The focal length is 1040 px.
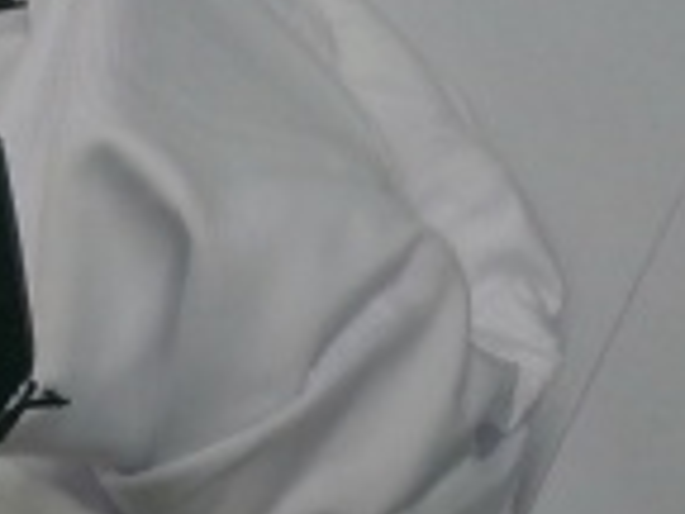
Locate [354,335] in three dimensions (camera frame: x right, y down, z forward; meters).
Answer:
(0.002, 0.010, 0.136)

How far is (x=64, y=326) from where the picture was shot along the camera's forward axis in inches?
4.90

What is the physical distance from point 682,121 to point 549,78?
37 mm

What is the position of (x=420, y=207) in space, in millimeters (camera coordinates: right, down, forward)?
(16, -10, 202)

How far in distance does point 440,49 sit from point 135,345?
168 mm

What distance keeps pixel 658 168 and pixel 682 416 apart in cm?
6.8

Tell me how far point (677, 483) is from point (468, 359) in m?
0.093

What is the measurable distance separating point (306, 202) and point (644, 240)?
13.4 centimetres

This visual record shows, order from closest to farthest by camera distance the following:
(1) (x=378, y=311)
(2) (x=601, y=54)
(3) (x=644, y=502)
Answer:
1. (1) (x=378, y=311)
2. (3) (x=644, y=502)
3. (2) (x=601, y=54)

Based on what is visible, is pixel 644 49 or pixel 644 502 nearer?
pixel 644 502

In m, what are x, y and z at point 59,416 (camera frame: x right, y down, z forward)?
(-0.033, 0.019, 0.124)

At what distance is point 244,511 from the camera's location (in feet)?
0.415

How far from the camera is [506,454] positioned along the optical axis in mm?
165

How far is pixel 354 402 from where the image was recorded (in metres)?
0.136

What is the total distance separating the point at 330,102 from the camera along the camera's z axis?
18.0cm

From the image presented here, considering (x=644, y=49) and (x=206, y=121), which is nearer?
(x=206, y=121)

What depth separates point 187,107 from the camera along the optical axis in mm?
141

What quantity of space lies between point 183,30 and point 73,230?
45mm

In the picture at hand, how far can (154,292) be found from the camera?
4.99 inches

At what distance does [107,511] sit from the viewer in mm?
133

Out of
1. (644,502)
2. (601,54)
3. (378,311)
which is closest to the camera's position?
(378,311)

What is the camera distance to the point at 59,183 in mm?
128
